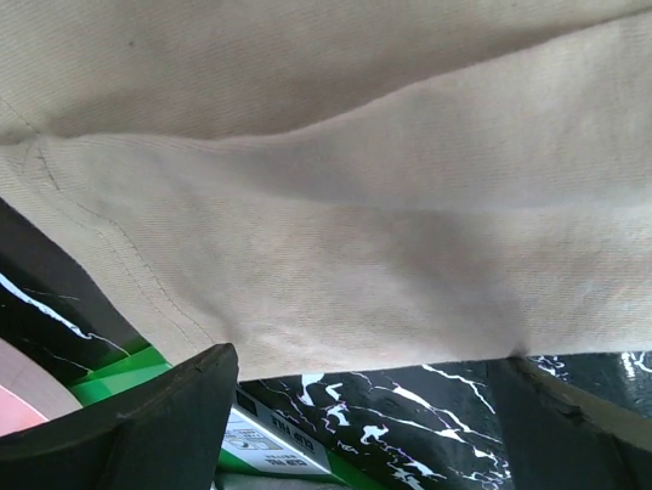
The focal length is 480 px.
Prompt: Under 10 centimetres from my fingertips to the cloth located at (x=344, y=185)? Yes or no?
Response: Yes

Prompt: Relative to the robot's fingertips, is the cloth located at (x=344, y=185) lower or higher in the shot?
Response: Higher

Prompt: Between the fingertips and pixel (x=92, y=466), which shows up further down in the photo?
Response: Pixel (x=92, y=466)

